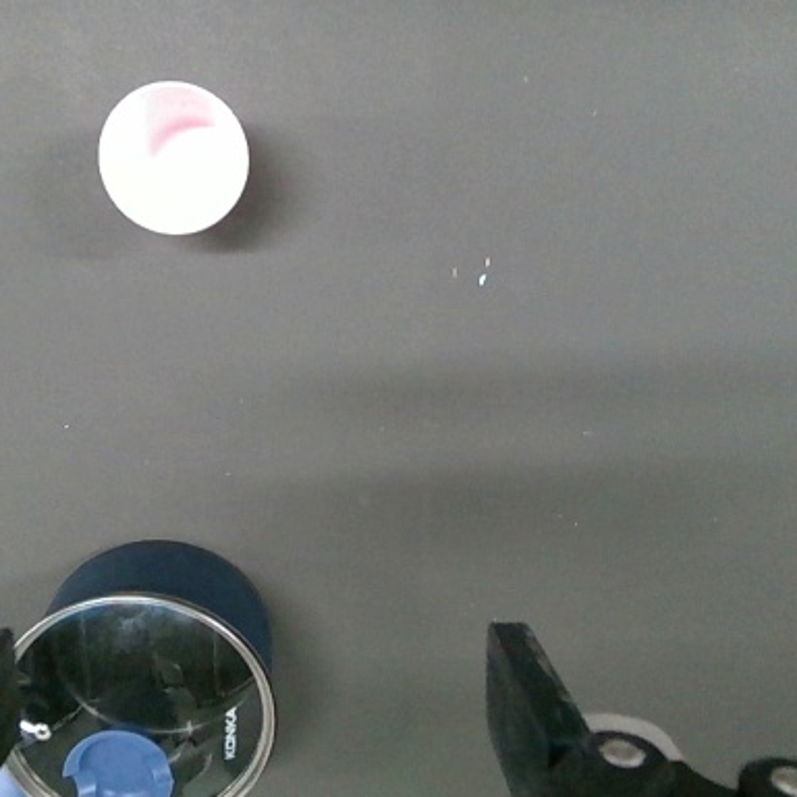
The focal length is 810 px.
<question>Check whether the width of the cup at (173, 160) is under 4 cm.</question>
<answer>No</answer>
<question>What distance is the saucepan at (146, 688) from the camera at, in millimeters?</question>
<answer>504</answer>
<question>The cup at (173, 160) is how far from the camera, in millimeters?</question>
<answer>483</answer>
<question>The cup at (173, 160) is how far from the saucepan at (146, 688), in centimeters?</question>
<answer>32.7</answer>
